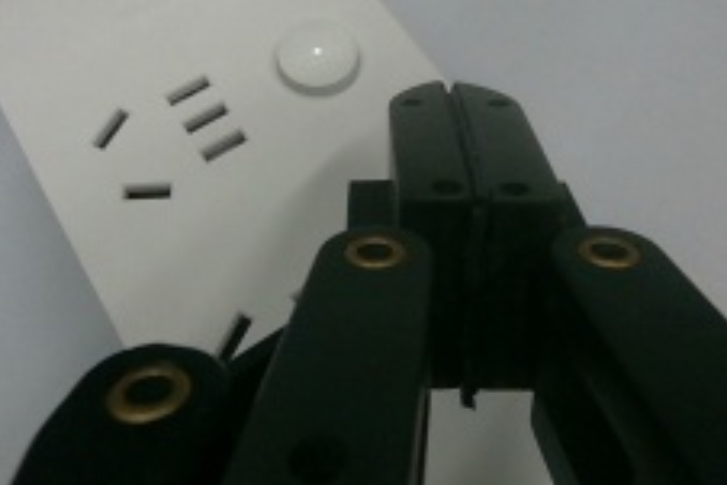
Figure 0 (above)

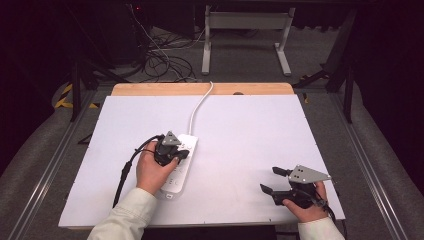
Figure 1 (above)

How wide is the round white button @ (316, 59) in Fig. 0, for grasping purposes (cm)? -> 1.4
